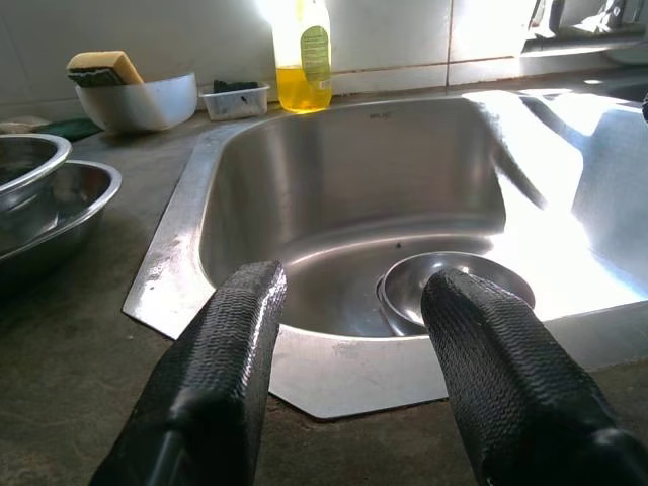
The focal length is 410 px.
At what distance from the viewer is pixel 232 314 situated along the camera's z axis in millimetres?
71

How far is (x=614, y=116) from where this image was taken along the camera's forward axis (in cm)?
44.9

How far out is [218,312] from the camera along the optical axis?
0.071 meters

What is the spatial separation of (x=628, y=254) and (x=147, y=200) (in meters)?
0.478

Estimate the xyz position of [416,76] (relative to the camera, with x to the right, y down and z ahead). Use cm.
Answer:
(12.6, -23.8, 58.3)

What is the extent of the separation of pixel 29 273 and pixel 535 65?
0.667 meters

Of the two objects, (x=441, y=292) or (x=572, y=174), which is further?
(x=572, y=174)

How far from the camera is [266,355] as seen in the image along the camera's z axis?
0.081 meters

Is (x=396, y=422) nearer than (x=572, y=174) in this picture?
Yes

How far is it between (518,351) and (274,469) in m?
0.070

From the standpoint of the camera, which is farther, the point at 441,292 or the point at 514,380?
the point at 441,292

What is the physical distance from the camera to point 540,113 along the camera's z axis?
0.513m

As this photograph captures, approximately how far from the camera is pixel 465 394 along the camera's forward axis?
0.076 m

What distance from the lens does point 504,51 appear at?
1.940ft

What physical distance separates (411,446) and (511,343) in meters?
0.054

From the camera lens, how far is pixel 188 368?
60mm

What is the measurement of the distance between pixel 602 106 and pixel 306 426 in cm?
51.7

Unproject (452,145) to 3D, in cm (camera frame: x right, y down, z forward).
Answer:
(17.0, -13.5, 56.3)

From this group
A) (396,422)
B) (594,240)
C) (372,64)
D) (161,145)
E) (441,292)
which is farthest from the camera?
(372,64)

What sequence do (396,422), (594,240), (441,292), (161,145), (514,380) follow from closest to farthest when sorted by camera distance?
1. (514,380)
2. (441,292)
3. (396,422)
4. (161,145)
5. (594,240)

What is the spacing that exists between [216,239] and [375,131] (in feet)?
1.127

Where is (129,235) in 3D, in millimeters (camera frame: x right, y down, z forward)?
(-112, -5, 233)

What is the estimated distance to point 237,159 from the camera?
42.4cm
